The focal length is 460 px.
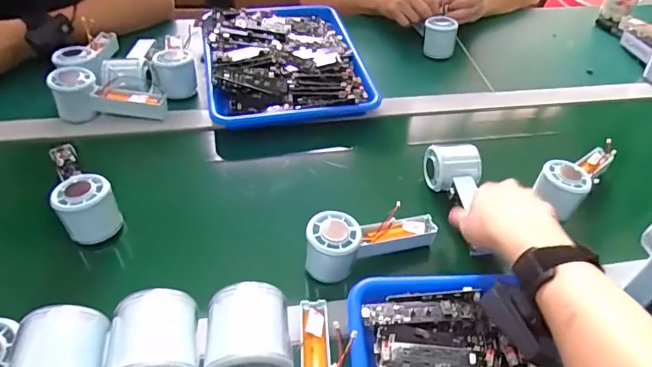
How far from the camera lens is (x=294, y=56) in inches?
28.94

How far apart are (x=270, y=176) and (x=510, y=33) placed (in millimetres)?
624

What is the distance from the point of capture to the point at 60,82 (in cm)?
64.5

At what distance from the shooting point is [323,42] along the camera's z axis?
80.3 cm

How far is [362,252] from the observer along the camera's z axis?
1.635ft

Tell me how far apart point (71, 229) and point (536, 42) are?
869mm

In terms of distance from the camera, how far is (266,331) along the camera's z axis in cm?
32.8

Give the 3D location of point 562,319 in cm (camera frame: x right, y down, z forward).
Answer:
(16.1, 9.3, 31.1)

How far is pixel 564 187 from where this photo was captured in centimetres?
55.4

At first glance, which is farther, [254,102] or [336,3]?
[336,3]

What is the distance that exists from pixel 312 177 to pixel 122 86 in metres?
0.288

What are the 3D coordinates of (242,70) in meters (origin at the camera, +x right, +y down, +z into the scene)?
(-0.125, -0.171, 0.709)

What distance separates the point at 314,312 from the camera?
44.8cm

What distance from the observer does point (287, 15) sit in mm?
873

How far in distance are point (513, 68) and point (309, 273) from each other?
58.9cm

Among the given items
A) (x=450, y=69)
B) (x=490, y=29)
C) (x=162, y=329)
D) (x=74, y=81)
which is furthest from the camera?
(x=490, y=29)

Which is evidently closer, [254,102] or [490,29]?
[254,102]

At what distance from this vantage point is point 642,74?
0.830m

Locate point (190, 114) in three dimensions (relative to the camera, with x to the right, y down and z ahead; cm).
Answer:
(-20.9, -10.7, 72.8)

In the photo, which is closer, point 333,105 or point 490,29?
point 333,105

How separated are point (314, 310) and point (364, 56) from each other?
1.802 ft

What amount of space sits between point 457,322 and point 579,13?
854mm

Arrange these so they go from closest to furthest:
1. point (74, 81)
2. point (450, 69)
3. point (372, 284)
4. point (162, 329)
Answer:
point (162, 329), point (372, 284), point (74, 81), point (450, 69)
